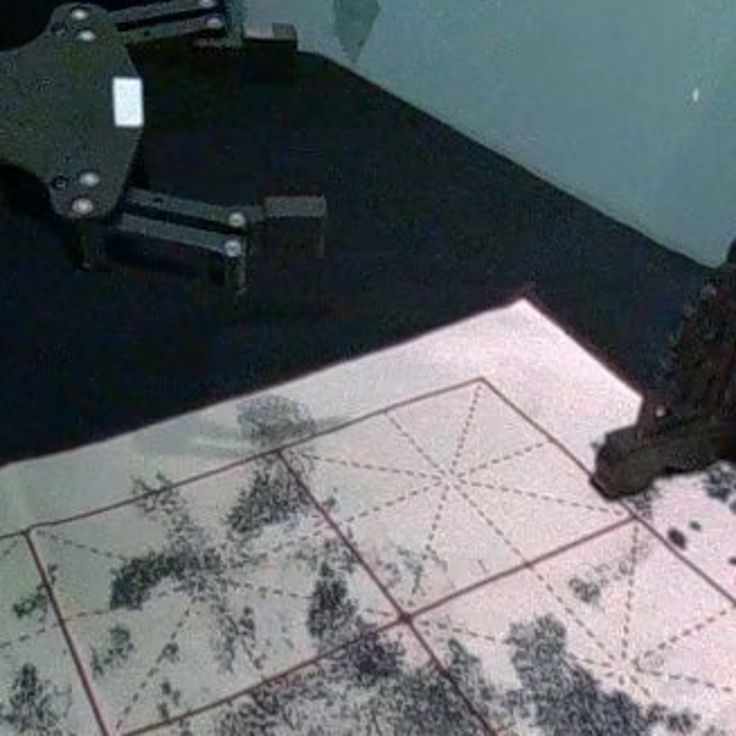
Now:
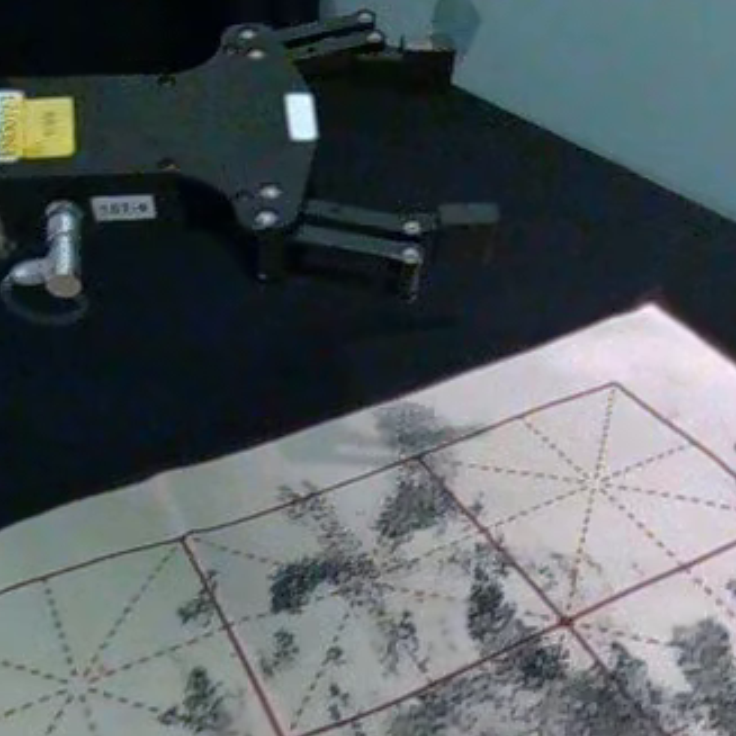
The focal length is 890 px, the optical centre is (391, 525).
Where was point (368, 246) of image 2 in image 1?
[189, 237]
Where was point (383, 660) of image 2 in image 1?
[219, 657]
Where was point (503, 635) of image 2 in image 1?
[341, 632]
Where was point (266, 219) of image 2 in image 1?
[83, 207]
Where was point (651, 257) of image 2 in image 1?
[530, 253]
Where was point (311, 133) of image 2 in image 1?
[138, 120]
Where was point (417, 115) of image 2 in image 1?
[314, 102]
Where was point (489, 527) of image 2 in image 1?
[340, 523]
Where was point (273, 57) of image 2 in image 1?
[104, 39]
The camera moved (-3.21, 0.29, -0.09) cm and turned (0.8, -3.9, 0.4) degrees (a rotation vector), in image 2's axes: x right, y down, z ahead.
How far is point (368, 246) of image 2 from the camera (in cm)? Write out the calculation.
Match in image 1: (189, 237)
Lens distortion: small
Without the rotation = (189, 237) rotated by (-0.8, 3.9, -0.4) degrees = (251, 255)
Shift in x = 251 − 368 = -117 px
Pixels from centre = 251 − 391 = -140 px
Depth = (focal length × move right − pixels from centre × move ahead) ÷ shift = (890 × (-3.21) − (-140) × (-0.09)) ÷ (-117) = (-2856.9 − 12.6) ÷ (-117) = -2869.5 ÷ (-117) = 24.5 cm
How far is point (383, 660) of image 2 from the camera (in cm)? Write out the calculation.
Match in image 1: (219, 657)
Lens distortion: small
Without the rotation = (219, 657) rotated by (-0.8, 3.9, -0.4) degrees = (282, 669)
Shift in x = 282 − 383 = -101 px
Pixels from centre = 282 − 391 = -109 px
Depth = (focal length × move right − pixels from centre × move ahead) ÷ shift = (890 × (-3.21) − (-109) × (-0.09)) ÷ (-101) = (-2856.9 − 9.81) ÷ (-101) = -2866.71 ÷ (-101) = 28.4 cm
